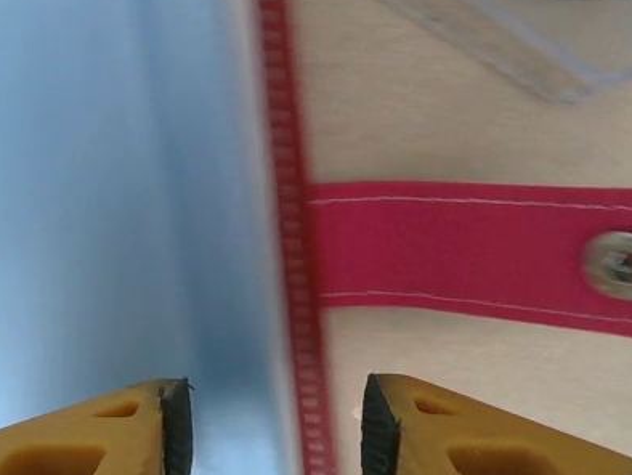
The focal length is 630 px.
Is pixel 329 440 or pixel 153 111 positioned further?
pixel 329 440

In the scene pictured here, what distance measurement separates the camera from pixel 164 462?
8.1cm

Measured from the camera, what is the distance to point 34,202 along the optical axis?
0.09 m

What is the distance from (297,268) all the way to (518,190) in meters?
0.04

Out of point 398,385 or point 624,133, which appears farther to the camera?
point 624,133

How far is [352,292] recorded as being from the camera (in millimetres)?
110

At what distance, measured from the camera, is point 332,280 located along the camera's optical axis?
4.30 inches

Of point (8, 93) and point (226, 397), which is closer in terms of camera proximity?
point (8, 93)

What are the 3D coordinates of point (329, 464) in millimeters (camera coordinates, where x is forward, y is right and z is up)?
(119, 2, -41)

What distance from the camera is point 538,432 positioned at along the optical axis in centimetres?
7.6

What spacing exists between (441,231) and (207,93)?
0.142ft

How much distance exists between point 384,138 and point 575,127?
0.03 m

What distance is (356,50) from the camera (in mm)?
99

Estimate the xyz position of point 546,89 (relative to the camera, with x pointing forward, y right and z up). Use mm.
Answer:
(108, 39, 25)

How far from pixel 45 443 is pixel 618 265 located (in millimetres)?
80

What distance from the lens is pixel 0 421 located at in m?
0.10

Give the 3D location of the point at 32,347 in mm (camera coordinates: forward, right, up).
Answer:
(101, -46, -18)

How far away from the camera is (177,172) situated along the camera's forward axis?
9.7 centimetres

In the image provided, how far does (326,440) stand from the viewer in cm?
11.8

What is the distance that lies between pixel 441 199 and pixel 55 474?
0.219 ft
